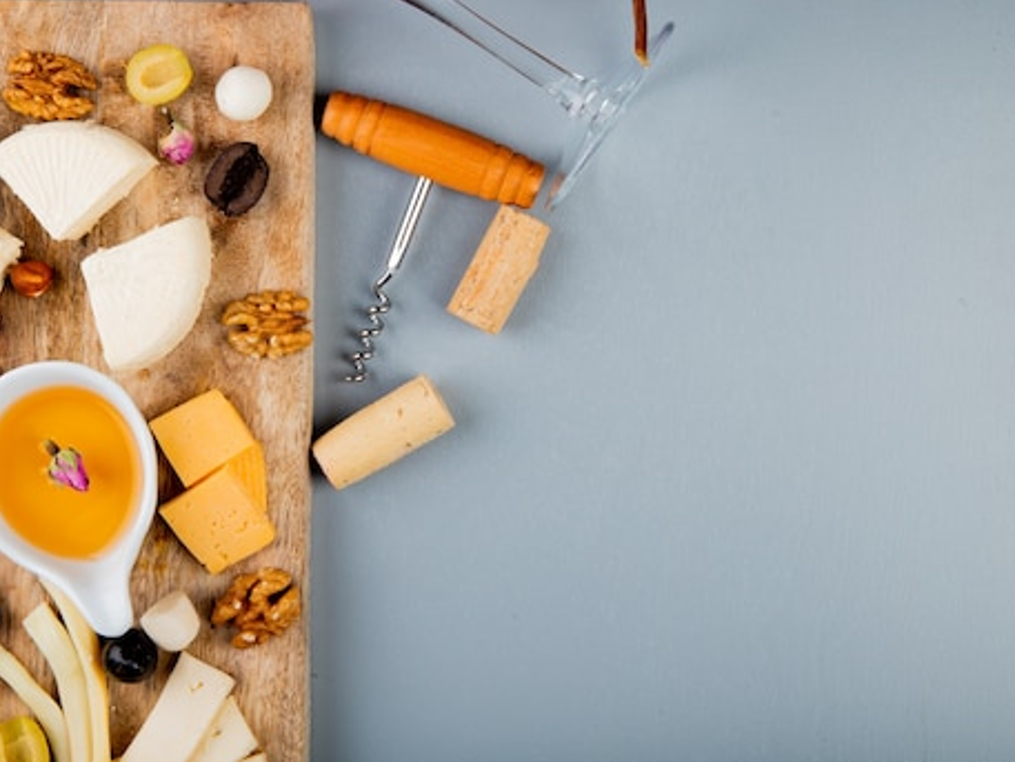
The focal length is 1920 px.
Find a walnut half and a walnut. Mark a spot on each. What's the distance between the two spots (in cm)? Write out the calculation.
Walnut half: pixel (47, 85), depth ≈ 60.5 cm
Walnut: pixel (267, 323), depth ≈ 60.7 cm
Gap across the image ≈ 10.2 cm
Depth gap = 60.7 − 60.5 = 0.2 cm
Straight-line distance = √(gap across the image² + depth gap²) = √(10.2² + 0.2²) = 10.2 cm
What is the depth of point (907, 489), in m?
0.64
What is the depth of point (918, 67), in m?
0.63
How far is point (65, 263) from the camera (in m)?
0.61
